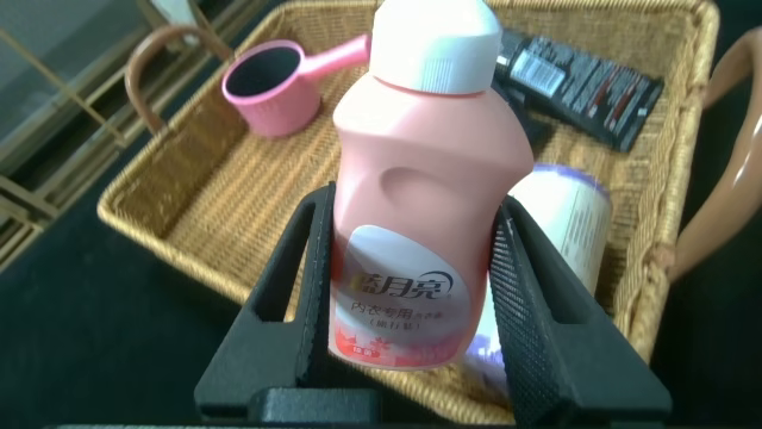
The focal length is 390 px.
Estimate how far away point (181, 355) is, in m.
0.30
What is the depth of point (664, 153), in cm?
22.0
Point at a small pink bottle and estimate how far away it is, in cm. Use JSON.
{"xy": [424, 190], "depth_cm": 8.7}
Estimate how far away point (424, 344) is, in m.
0.11
